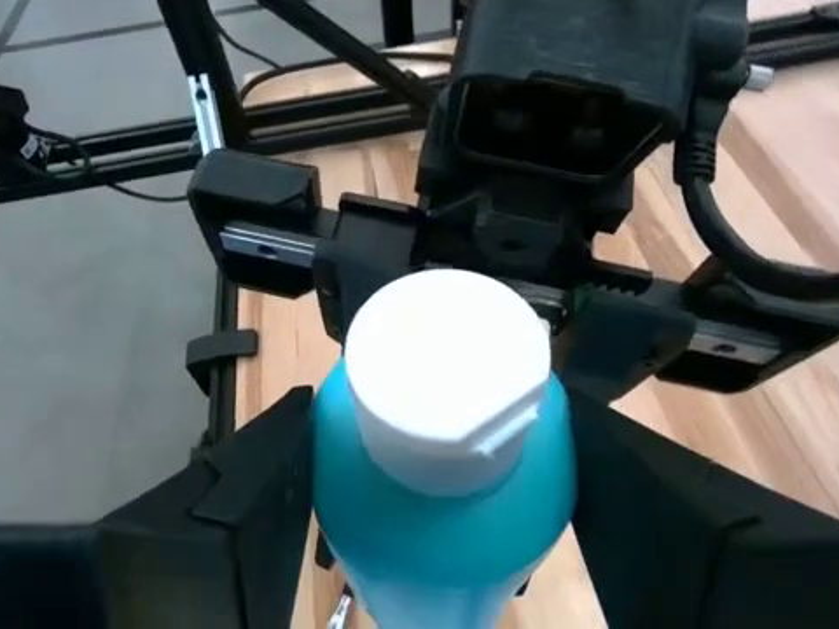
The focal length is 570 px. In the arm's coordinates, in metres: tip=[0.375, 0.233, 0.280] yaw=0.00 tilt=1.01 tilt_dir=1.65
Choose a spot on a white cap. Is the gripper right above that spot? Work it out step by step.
White cap: pixel (448, 371)
Spot straight below the gripper: (437, 414)
Gap right in the image ≈ 0.003 m
Gap up in the image ≈ -0.012 m (as if seen from straight overhead; perspective puts the point's pixel above the landing spot)
Image right, in the arm's axes = (cos(yaw), sin(yaw)) = (cos(0.00), sin(0.00)) = (1.000, 0.000)
Image up, in the arm's axes = (-sin(yaw), cos(yaw)) = (0.000, 1.000)
Move = gap right × image right + gap up × image up = 0.003 × (1.000, 0.000) + (-0.012) × (0.000, 1.000) = (0.003, -0.012) m
Goal = tip + move = (0.375, 0.233) + (0.003, -0.012) = (0.378, 0.221) m
Length of the move = √(0.003² + (-0.012)²) = 0.012 m
Lined up (within 0.02 m)? 0.012 < 0.02, so yes
